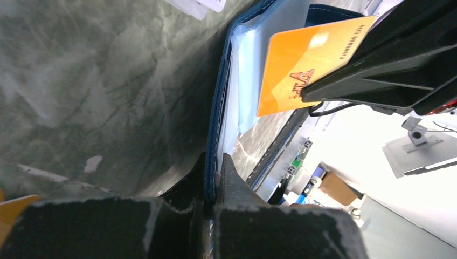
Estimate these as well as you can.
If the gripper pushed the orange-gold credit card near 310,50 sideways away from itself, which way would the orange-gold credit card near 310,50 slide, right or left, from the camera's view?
Right
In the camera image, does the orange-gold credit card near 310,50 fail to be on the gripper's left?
Yes
